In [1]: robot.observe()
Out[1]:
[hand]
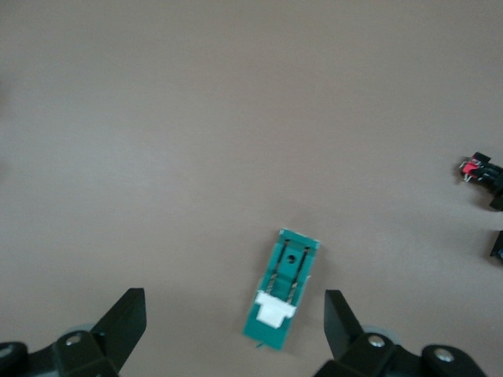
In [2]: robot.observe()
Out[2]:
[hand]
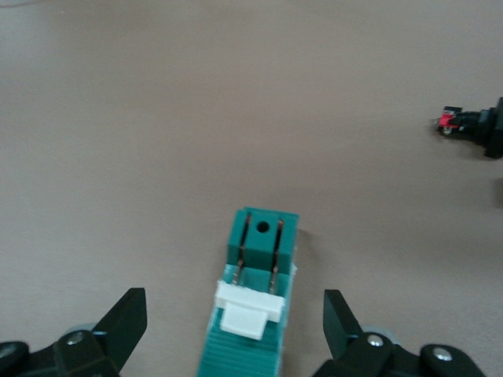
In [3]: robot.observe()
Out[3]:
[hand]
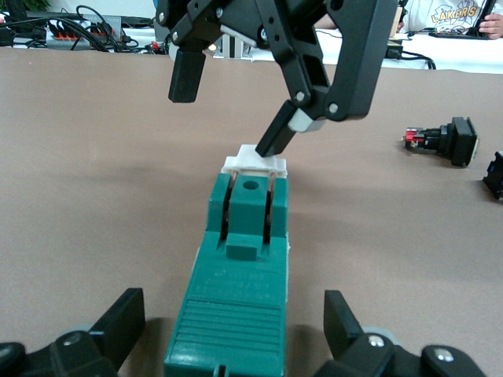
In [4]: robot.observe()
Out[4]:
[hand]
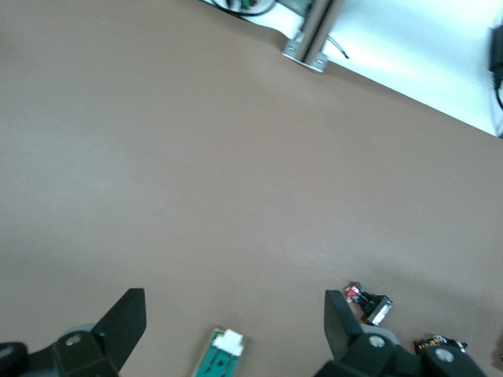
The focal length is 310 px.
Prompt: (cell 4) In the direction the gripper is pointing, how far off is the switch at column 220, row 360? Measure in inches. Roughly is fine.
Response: 9 in in the pointing direction.

